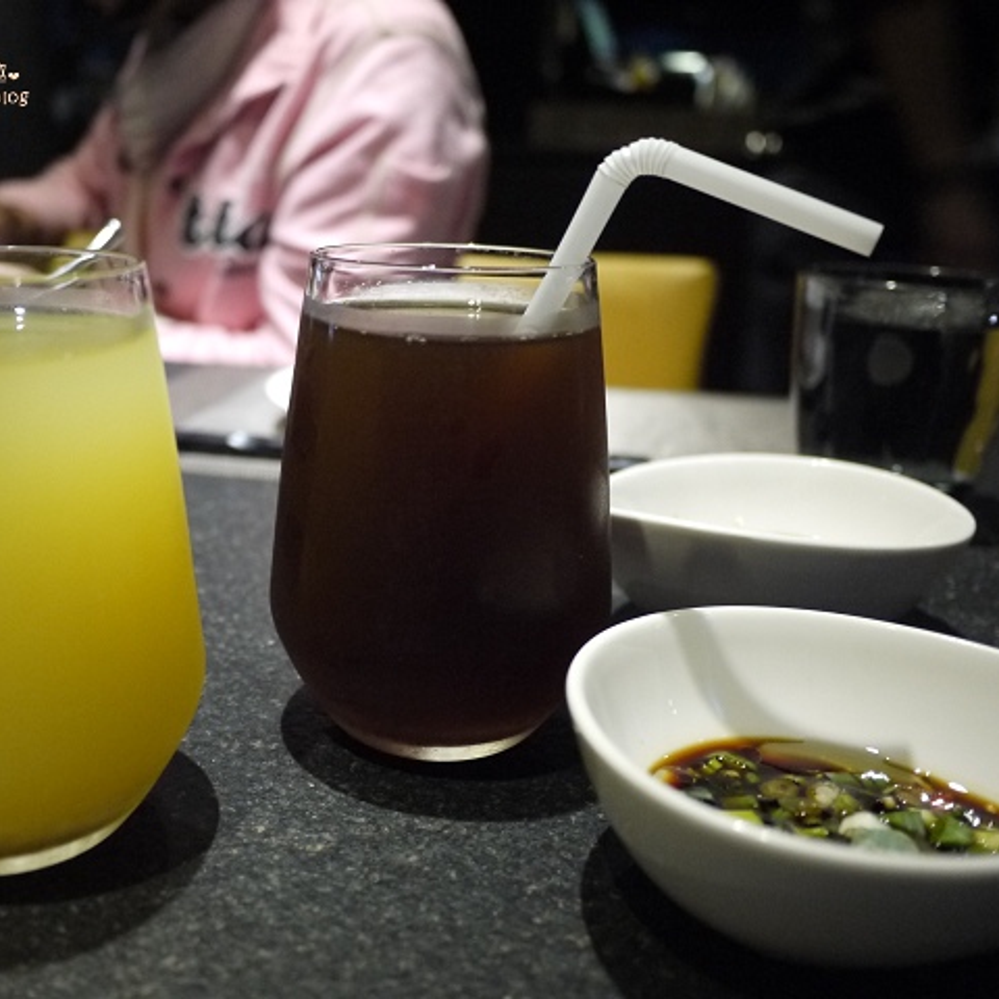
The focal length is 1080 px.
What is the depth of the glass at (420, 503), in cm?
25.3
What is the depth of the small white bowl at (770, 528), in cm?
33.7
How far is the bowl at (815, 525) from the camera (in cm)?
33.7
